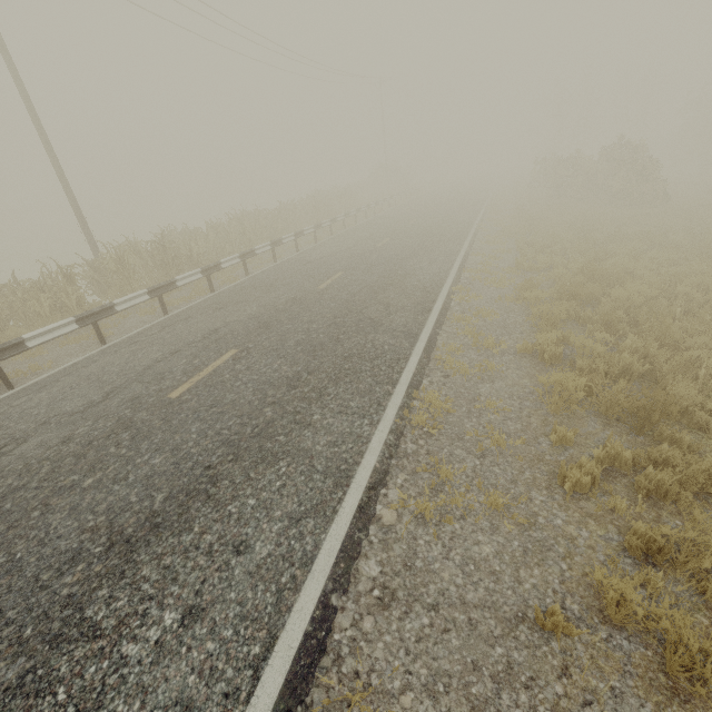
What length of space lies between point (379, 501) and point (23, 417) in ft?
20.0

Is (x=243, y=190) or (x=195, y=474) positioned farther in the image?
(x=243, y=190)

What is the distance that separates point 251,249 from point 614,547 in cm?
1328

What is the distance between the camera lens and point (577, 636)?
2.86 metres

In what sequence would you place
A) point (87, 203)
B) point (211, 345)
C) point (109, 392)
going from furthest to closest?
point (87, 203), point (211, 345), point (109, 392)

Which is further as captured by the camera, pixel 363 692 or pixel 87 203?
pixel 87 203

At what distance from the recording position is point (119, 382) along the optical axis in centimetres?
664

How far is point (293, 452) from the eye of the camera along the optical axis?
468 cm

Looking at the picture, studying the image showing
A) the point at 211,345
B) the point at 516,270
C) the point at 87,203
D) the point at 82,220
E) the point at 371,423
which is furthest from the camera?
the point at 87,203

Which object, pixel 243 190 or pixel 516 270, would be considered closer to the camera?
pixel 516 270

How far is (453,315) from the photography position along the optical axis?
8.60 metres

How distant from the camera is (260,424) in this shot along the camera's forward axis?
5203 millimetres

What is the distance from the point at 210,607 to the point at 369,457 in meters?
2.24

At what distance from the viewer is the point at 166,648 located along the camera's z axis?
9.29 ft

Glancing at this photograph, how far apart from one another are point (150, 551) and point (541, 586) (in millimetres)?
3734

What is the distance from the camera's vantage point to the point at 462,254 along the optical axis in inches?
534

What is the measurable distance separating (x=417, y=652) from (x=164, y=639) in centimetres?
205

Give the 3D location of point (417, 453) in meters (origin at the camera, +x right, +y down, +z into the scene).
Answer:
(0.83, 1.30, 4.77)

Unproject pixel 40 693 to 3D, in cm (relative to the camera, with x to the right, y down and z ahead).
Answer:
(-232, 248, 262)

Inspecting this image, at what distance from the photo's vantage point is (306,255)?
15.4m
